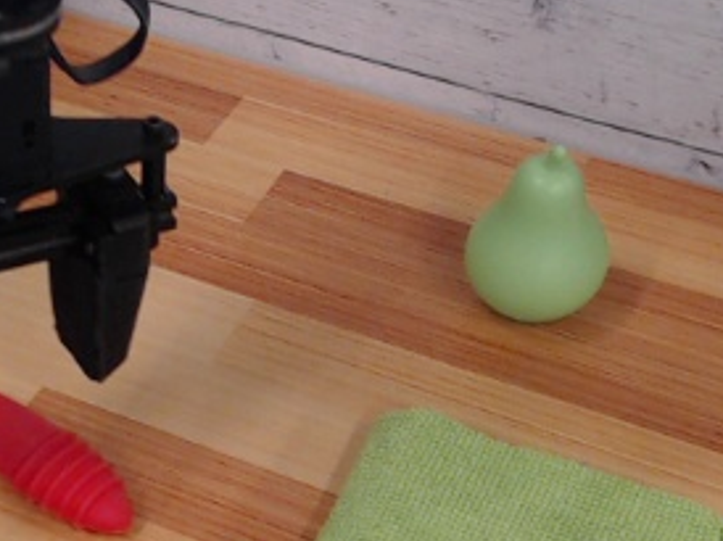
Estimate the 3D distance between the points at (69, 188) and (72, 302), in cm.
3.3
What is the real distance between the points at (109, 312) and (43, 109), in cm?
6.4
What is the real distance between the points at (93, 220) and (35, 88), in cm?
4.7
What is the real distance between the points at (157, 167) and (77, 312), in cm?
4.7
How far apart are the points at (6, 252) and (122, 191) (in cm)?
3.3
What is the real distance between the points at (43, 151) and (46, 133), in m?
0.005
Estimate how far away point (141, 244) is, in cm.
40.3
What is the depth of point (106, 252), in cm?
39.9
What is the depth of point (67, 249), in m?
0.405
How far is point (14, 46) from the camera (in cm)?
34.4
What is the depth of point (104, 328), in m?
0.415
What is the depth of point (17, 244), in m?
0.396
